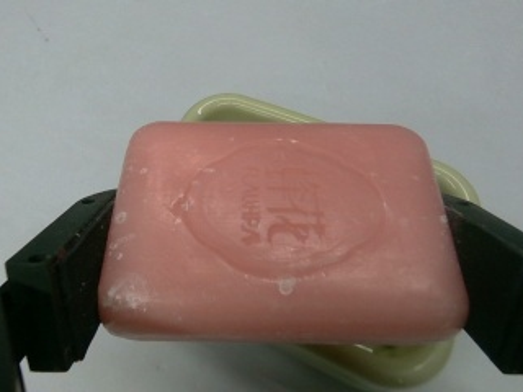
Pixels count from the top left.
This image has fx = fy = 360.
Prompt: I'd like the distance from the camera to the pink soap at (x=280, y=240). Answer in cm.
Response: 7.3

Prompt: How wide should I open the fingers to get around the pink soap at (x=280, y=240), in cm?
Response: 5.0

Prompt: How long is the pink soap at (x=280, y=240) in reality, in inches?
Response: 2.9

